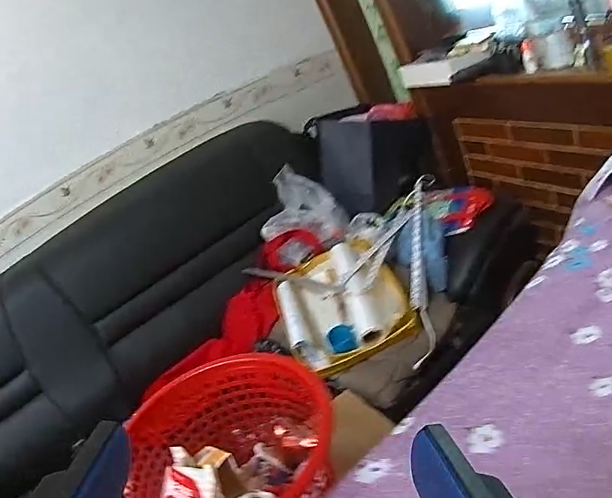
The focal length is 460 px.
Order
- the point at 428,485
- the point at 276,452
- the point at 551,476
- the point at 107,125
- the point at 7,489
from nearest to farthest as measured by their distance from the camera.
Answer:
the point at 428,485 → the point at 551,476 → the point at 276,452 → the point at 7,489 → the point at 107,125

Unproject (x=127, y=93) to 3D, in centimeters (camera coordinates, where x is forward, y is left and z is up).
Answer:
(130.2, 53.8, 49.4)

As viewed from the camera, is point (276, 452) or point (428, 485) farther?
point (276, 452)

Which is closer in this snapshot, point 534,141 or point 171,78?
point 534,141

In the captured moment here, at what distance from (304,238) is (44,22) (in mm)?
1031

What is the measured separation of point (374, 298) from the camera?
904 mm

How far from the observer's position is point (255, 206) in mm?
1285

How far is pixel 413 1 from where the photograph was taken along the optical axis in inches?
46.73

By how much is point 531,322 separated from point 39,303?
1.075 meters

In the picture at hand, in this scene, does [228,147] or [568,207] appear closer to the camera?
[568,207]

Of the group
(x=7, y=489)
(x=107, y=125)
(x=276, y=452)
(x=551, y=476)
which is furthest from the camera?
(x=107, y=125)

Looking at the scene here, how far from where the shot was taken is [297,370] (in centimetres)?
38.1

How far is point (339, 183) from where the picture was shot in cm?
126.0

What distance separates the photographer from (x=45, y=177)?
1.204 metres

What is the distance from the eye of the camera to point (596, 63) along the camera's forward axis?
2.587 ft

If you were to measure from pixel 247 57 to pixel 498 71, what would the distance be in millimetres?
859

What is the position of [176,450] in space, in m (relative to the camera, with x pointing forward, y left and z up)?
(0.399, 0.122, -0.191)

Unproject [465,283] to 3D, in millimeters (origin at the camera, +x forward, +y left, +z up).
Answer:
(965, -347, -68)

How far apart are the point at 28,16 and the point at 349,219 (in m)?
1.144

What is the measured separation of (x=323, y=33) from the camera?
1628 mm

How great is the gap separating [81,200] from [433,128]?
1050 millimetres

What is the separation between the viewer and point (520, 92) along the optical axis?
3.062ft

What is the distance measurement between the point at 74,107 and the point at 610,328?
4.566 feet
